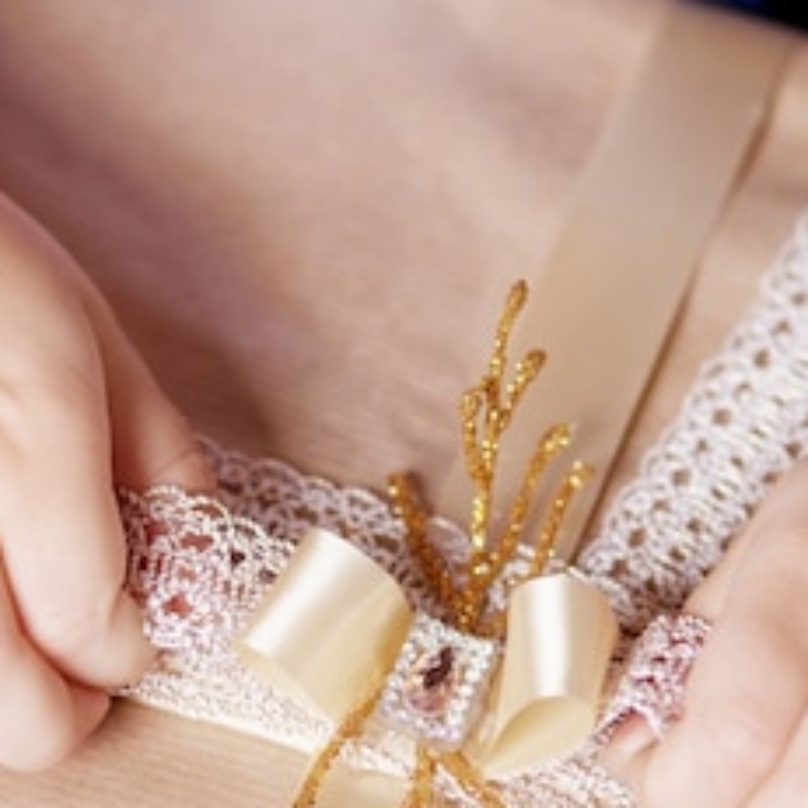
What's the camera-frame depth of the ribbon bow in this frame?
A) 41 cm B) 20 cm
A
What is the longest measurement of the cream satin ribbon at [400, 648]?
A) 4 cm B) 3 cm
A
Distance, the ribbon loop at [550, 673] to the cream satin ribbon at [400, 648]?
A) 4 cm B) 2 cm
B
